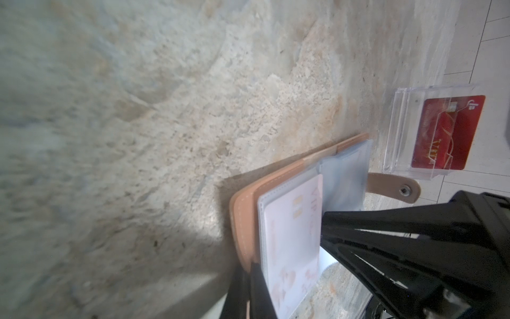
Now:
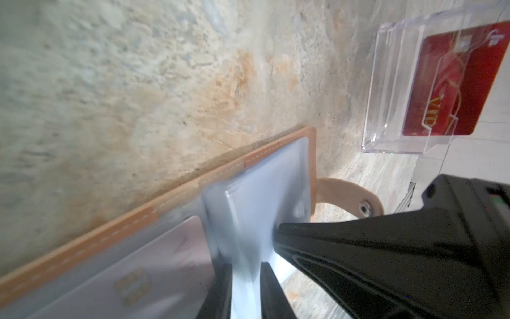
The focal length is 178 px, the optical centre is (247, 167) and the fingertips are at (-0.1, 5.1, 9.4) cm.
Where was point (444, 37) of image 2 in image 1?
[438, 101]
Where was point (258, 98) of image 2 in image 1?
[341, 122]
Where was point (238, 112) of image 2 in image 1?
[332, 127]
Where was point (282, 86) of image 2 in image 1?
[350, 117]
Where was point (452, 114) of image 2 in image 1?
[448, 153]
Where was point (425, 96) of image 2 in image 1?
[427, 139]
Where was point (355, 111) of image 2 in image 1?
[380, 142]
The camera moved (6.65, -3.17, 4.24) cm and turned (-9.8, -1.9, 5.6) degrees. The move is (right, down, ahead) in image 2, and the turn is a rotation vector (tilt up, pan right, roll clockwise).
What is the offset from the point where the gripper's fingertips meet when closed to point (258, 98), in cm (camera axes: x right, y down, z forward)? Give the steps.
In image 1: (341, 122)
Lens distortion: small
With the camera's turn undone = (341, 122) rotated by (9.8, 1.9, -5.6) degrees = (348, 76)
Shift in x = 348 − 258 = 90 px
Pixels from centre = 348 − 247 = 101 px
Depth = (focal length × move right − pixels from centre × move ahead) ÷ shift = (178 × 6.65 − 101 × 4.24) ÷ 90 = (1183.7 − 428.24) ÷ 90 = 755.46 ÷ 90 = 8.4 cm
Right of the camera ≈ 0.5 cm
Down from the camera ≈ -3.0 cm
Offset = (right, down, depth) − fingertips = (0.5, -3.0, 8.4) − (-0.1, 5.1, 9.4) = (0.6, -8.1, -1.0) cm
Would closing now pinch that exact spot? no
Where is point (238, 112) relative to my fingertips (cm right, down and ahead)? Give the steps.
In image 1: (332, 127)
Lens distortion: small
With the camera's turn undone = (332, 127) rotated by (9.8, 1.9, -5.6) degrees = (339, 83)
Shift in x = 339 − 238 = 101 px
Pixels from centre = 339 − 247 = 92 px
Depth = (focal length × move right − pixels from centre × move ahead) ÷ shift = (178 × 6.65 − 92 × 4.24) ÷ 101 = (1183.7 − 390.08) ÷ 101 = 793.62 ÷ 101 = 7.9 cm
Right of the camera = (x − centre x) × depth ÷ focal length = (238 − 247) × 7.9 ÷ 178 = -0.4 cm
Down from the camera = (y − centre y) × depth ÷ focal length = (112 − 167) × 7.9 ÷ 178 = -2.4 cm
Offset = (right, down, depth) − fingertips = (-0.4, -2.4, 7.9) − (-0.1, 5.1, 9.4) = (-0.3, -7.5, -1.5) cm
Would closing now pinch that exact spot? no
